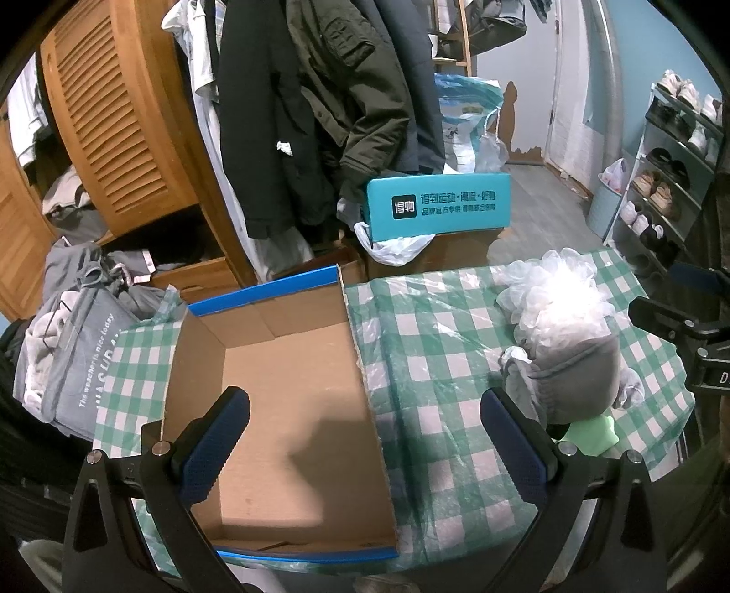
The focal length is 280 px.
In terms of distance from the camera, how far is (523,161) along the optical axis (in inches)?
58.74

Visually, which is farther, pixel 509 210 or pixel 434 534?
pixel 509 210

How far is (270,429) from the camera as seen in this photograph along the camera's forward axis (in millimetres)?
327

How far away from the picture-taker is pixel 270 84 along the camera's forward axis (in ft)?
1.36

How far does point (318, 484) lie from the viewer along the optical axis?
276 millimetres

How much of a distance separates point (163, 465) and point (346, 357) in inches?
13.01

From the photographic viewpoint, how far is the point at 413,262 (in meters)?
0.67

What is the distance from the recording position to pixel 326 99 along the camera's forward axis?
1.628ft

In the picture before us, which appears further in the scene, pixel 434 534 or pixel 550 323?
pixel 550 323

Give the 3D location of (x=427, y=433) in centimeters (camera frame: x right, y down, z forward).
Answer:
(7.5, 14.7, 29.7)

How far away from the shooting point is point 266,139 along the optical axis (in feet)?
1.58

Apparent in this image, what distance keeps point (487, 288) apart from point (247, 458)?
43.5 cm

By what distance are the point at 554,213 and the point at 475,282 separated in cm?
116.3

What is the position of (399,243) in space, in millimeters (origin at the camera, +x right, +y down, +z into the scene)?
(78, -138, 593)

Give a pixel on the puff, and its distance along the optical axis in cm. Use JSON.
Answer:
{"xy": [557, 301], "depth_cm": 28.5}

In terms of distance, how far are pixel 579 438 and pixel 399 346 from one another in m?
0.27

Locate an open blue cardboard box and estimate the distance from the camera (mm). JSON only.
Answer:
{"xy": [283, 397], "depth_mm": 355}

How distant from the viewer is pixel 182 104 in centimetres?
46.1

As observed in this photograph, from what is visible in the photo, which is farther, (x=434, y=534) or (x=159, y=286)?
(x=159, y=286)
